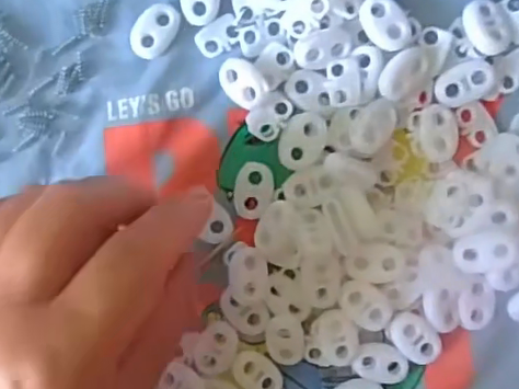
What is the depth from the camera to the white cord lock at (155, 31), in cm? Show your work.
Edge pixels: (171, 5), (136, 55)
Real span across the line of sight ≈ 2.4 cm
Span in the image = √((171 - 136)² + (55 - 5)²) = 61 px
Focal length ≈ 620 px
Distance = focal length · real span / span in the image = 620 · 2.4 / 61 = 24.4 cm
